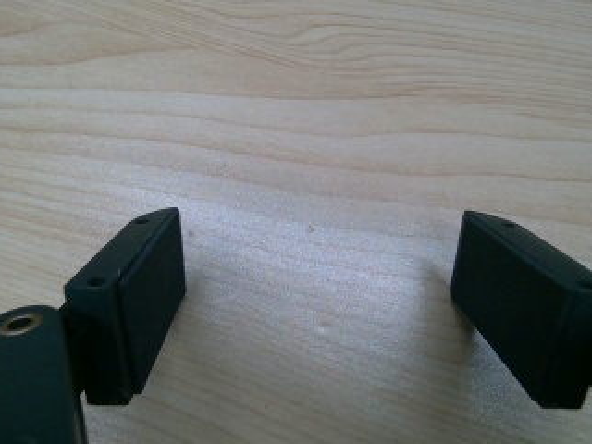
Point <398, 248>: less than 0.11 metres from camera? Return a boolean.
False
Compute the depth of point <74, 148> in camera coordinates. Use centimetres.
17.0 centimetres
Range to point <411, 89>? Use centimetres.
17.9 centimetres
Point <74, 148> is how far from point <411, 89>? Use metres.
0.149 metres
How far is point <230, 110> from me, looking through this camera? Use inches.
6.9 inches
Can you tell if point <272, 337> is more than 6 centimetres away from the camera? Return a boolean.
True
